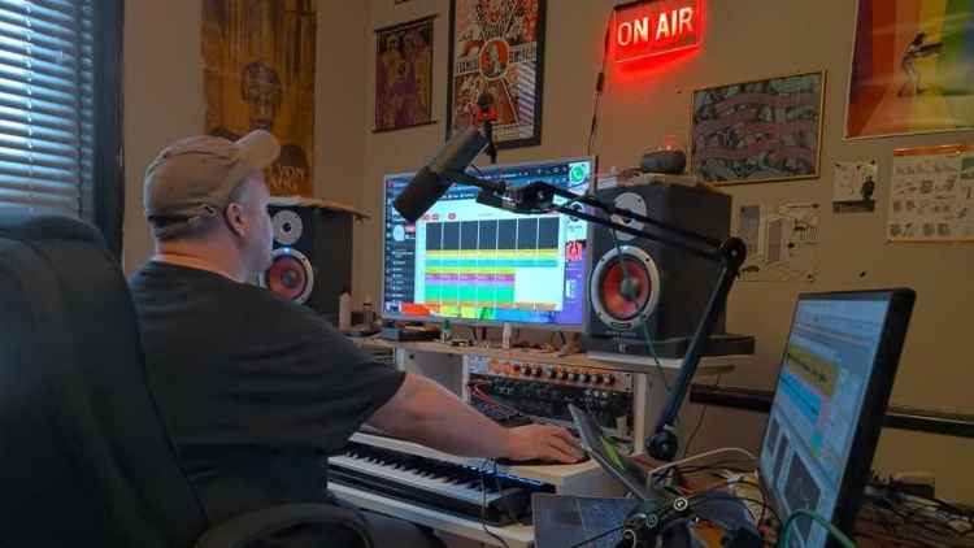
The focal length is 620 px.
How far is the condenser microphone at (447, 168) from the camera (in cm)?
100.2
